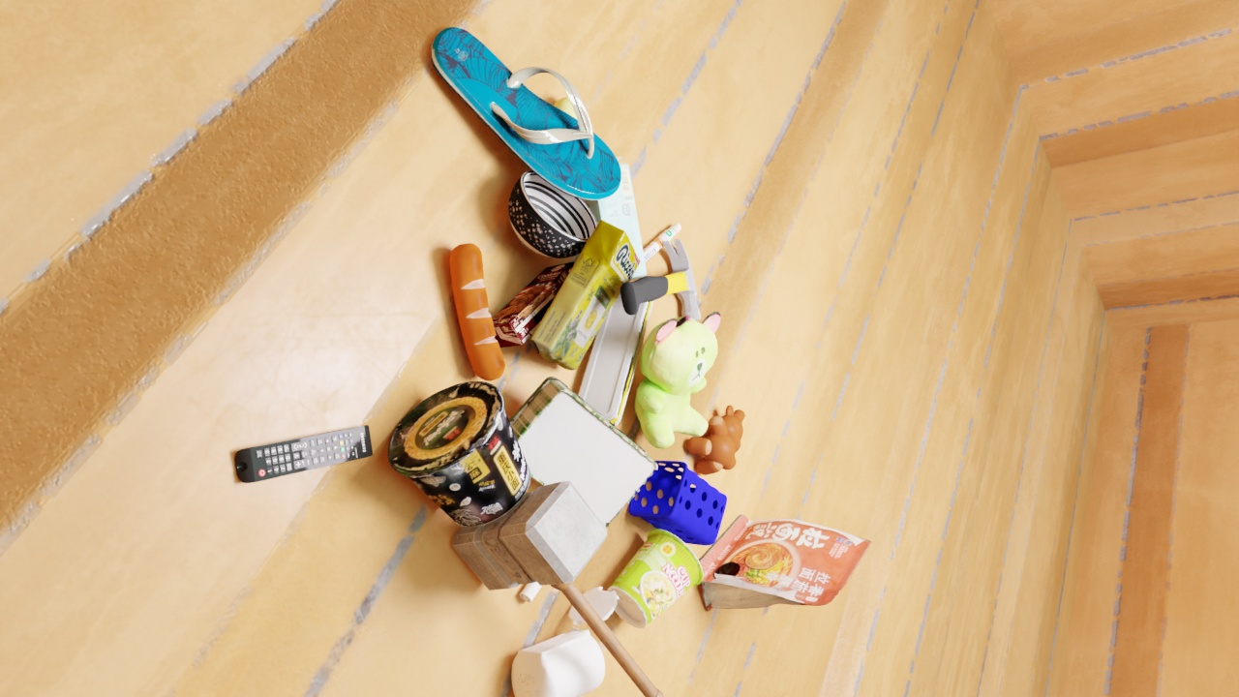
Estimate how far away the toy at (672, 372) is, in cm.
123.8
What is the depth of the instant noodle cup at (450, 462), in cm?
97.5
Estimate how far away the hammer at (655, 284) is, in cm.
122.4
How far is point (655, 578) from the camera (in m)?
1.16
